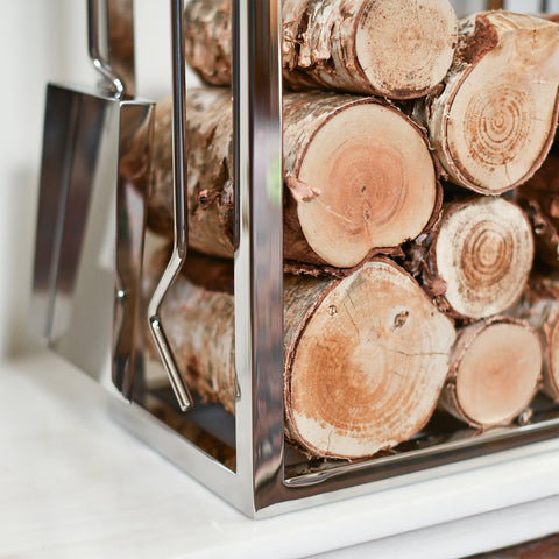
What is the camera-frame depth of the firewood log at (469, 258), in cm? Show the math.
Edge pixels: (405, 262), (533, 261)
True size across the view ≈ 6.6 cm
Size in pixels = sqrt((533 - 405)^2 + (262 - 261)^2) = 128 px
Focal length ≈ 1780 px
Distance from the camera = focal length * true size / size in pixels = 1780 * 6.6 / 128 = 91.8 cm
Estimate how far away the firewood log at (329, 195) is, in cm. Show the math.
Edge pixels: (153, 170), (441, 190)
True size across the view ≈ 14.0 cm
Size in pixels = sqrt((441 - 153)^2 + (190 - 170)^2) = 289 px
Distance from the camera = focal length * true size / size in pixels = 1780 * 14.0 / 289 = 86.2 cm
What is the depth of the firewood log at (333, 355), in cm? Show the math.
Edge pixels: (166, 336), (455, 336)
True size across the view ≈ 14.3 cm
Size in pixels = 455 - 166 = 289 px
Distance from the camera = focal length * true size / size in pixels = 1780 * 14.3 / 289 = 88.1 cm
